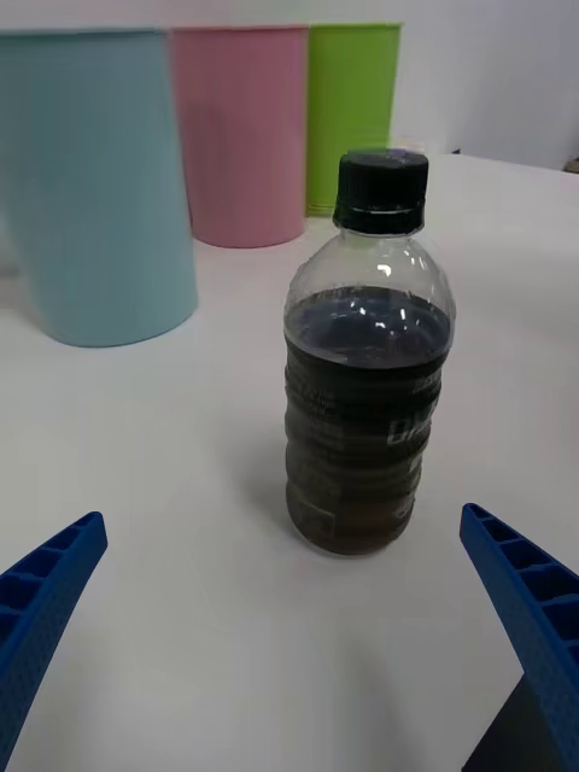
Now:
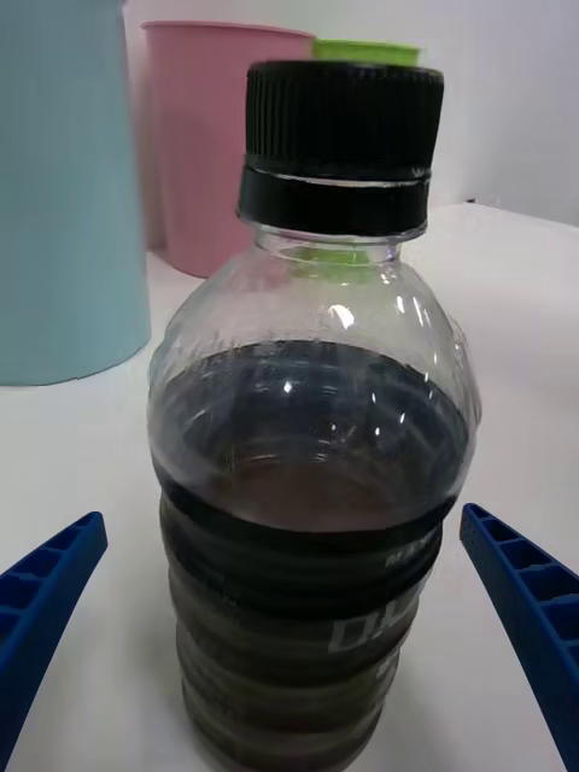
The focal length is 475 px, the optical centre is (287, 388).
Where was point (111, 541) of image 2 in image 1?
[215, 440]
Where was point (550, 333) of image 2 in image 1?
[526, 272]
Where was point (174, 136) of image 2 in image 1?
[196, 126]
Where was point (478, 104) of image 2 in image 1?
[458, 58]
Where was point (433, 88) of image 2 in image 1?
[425, 166]
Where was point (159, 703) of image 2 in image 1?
[274, 522]
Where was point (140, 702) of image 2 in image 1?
[262, 522]
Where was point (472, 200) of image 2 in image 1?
[457, 151]
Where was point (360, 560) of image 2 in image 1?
[402, 384]
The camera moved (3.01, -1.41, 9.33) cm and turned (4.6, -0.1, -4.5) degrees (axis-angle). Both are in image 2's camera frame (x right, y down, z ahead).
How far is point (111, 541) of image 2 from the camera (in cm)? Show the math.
Same point in image 1: (215, 440)
Lens distortion: small
Without the rotation = (215, 440) rotated by (-4.6, 0.1, 4.5) degrees = (210, 473)
Disparity in x = 210 - 111 = 99 px
Pixels from centre = 210 - 287 = -77 px
Depth = (focal length · move right - pixels from centre · move ahead) / disparity = (475 · 3.01 - (-77) · 9.33) / 99 = (1429.75 - (-718.41)) / 99 = 2148.16 / 99 = 21.7 cm
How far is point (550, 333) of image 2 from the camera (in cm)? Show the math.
Same point in image 1: (526, 272)
Lens distortion: small
Without the rotation = (526, 272) rotated by (-4.6, 0.1, 4.5) degrees = (530, 330)
Disparity in x = 530 - 550 = -20 px
Pixels from centre = 530 - 287 = 243 px
Depth = (focal length · move right - pixels from centre · move ahead) / disparity = (475 · 3.01 - 243 · 9.33) / (-20) = (1429.75 - 2267.19) / (-20) = -837.44 / (-20) = 41.9 cm
